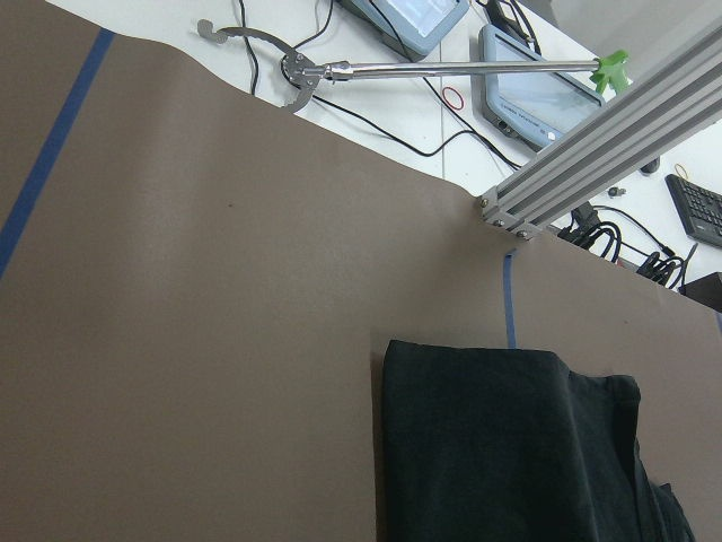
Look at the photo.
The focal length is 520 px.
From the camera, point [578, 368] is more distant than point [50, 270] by 21.2 centimetres.
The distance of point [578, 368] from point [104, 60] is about 49.6 centimetres.
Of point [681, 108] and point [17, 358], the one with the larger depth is point [681, 108].
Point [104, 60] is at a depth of 38.7 centimetres.
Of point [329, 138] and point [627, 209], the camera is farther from point [627, 209].
